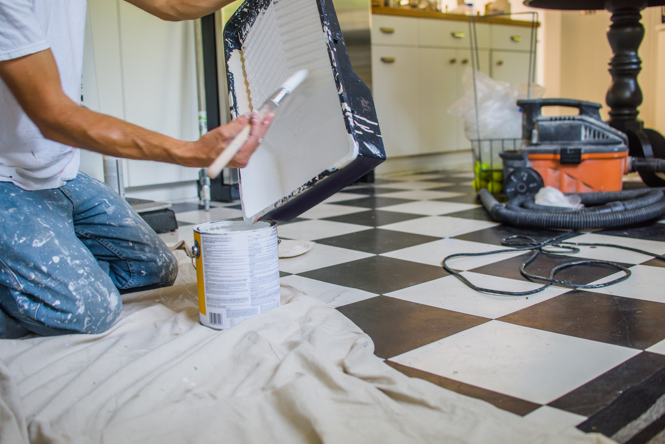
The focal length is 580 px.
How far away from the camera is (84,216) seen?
107 cm

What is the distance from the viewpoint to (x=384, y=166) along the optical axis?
3287mm

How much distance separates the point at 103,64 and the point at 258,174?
4.24ft

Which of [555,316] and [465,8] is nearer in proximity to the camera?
[555,316]

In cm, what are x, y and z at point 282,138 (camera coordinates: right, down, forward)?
(-9, -15, 101)

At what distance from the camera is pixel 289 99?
36.9 inches

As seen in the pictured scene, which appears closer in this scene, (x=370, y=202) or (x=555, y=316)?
(x=555, y=316)

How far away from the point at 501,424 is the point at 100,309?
24.0 inches

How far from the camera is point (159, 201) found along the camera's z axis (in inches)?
87.1

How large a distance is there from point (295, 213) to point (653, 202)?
113 cm

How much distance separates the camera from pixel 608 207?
5.25 ft

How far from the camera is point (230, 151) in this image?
0.71 metres

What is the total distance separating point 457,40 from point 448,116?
0.45m

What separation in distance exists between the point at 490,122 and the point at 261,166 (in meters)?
1.44

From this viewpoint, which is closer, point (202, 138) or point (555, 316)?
point (202, 138)

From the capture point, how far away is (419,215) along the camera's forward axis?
1920 mm

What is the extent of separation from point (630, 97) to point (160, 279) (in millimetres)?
1947

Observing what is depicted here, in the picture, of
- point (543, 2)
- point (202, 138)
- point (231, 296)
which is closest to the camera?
point (202, 138)

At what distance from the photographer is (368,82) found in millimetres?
2981

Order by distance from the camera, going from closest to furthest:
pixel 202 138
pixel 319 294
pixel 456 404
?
pixel 456 404 → pixel 202 138 → pixel 319 294

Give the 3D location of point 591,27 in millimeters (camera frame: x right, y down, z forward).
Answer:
(2180, -1639, 4938)

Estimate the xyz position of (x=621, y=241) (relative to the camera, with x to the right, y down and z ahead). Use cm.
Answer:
(72, 5, 146)

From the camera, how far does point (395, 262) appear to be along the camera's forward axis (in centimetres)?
131
